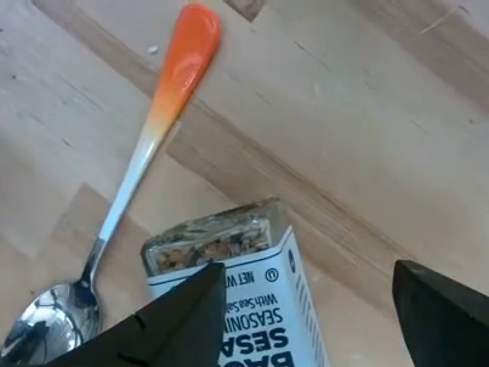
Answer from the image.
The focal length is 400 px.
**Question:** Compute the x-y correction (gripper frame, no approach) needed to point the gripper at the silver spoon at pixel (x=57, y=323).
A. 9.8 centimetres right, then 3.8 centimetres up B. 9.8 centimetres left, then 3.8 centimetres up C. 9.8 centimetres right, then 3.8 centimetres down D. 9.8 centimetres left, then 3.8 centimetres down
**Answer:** D.

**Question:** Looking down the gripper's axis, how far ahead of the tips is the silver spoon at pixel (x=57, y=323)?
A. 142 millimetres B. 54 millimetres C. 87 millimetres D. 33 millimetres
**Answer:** D.

